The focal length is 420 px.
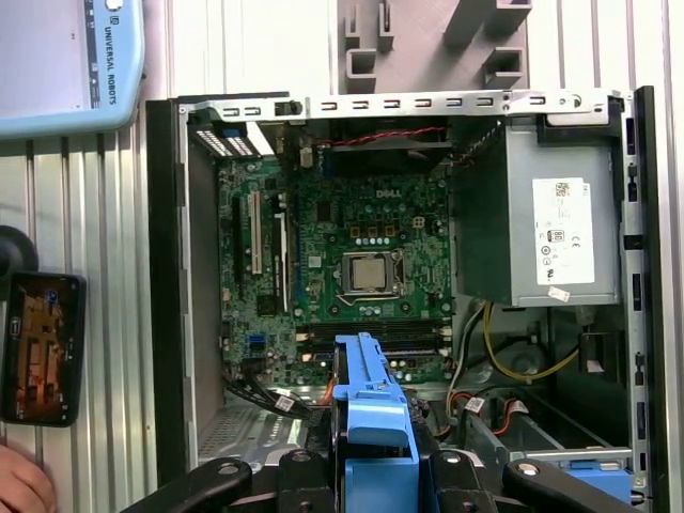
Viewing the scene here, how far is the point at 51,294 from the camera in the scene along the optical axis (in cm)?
45.1

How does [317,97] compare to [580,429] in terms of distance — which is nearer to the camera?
[317,97]

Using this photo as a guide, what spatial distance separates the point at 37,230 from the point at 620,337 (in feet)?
1.875

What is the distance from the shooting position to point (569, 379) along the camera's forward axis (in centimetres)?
40.9

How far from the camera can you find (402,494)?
10.9 centimetres

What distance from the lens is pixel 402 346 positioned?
0.442 m

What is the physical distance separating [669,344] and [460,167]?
309 millimetres

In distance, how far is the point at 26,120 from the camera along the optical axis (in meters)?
0.434

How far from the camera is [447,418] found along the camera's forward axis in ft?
1.415

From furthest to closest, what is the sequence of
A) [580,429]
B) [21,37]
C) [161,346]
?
1. [21,37]
2. [580,429]
3. [161,346]

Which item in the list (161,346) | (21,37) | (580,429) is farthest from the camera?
(21,37)

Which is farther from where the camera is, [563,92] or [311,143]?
[311,143]

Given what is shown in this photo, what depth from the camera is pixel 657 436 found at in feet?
0.966

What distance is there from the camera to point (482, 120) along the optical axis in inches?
12.15

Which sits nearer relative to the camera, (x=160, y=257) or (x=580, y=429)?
(x=160, y=257)

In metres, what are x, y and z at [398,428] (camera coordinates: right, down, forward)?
(0.015, 0.044, 0.111)

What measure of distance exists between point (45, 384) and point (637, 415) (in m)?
0.554

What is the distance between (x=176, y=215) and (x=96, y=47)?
267 mm

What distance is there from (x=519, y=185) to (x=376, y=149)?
0.109 m

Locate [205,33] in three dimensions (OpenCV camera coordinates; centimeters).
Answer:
(-15.1, -25.2, 46.4)

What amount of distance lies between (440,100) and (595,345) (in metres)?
0.213

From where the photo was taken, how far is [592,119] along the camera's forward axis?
29.8 centimetres

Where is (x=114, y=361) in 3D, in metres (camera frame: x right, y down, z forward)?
(-0.251, 0.111, 0.463)
